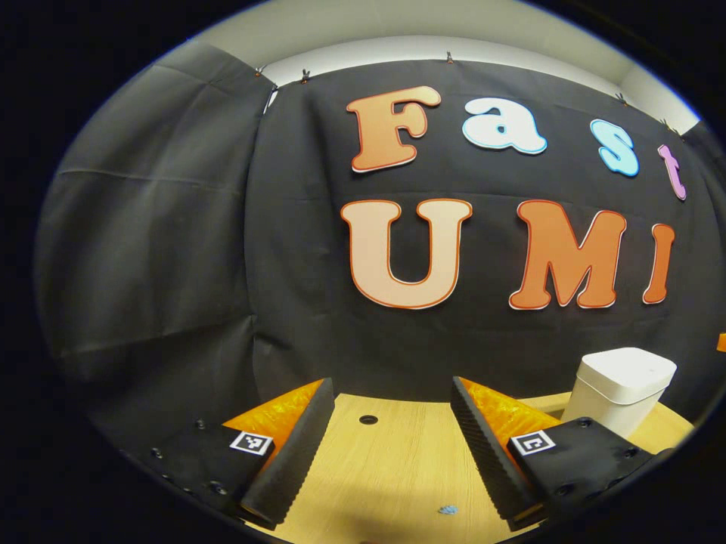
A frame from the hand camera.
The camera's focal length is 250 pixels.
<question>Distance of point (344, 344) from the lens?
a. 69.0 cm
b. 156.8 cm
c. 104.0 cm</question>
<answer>a.</answer>
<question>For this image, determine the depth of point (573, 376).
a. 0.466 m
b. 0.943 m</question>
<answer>a.</answer>
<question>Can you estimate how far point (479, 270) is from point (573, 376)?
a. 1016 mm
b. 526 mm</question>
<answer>b.</answer>
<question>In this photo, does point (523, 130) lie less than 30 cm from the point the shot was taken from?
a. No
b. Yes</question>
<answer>a.</answer>
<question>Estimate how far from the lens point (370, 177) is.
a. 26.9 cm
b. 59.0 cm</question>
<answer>b.</answer>
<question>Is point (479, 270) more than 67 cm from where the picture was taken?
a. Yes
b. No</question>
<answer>b.</answer>
